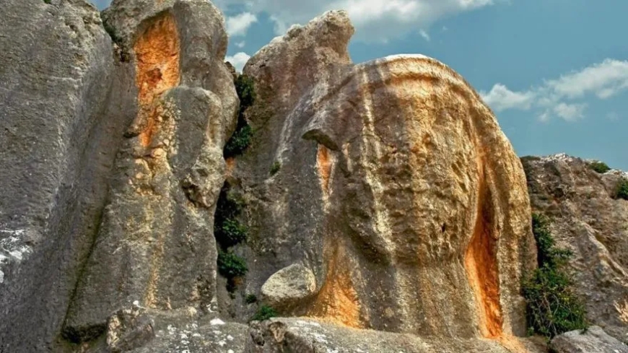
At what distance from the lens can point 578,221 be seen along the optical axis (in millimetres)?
13812

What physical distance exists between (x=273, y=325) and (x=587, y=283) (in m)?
7.67

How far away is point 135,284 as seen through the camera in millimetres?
9023

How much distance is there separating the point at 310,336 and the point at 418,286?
3.13 m

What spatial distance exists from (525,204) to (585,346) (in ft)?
11.5

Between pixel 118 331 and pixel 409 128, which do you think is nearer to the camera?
pixel 118 331

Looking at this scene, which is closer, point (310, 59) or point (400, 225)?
point (400, 225)

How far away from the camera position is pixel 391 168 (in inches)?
457

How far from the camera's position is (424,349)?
9.43 m

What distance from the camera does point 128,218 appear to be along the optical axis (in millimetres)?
9695

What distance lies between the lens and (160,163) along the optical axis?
10.5 m

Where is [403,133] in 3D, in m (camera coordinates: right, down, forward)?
(1.71, -0.82, 11.79)

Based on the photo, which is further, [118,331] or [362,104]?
[362,104]

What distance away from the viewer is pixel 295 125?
1277 centimetres

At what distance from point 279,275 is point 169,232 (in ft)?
6.58

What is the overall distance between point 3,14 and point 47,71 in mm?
1318

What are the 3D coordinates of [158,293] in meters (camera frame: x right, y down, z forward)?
(-2.34, 1.76, 9.22)

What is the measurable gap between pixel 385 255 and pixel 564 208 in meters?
5.44

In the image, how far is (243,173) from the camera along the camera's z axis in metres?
12.7

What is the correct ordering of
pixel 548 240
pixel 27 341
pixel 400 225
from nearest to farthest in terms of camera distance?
pixel 27 341
pixel 400 225
pixel 548 240

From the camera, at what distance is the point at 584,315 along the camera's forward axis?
12.2 metres

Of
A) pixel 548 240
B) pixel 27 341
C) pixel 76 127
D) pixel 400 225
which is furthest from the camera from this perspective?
pixel 548 240

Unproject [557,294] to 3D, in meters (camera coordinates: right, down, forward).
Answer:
(4.83, 2.35, 12.16)
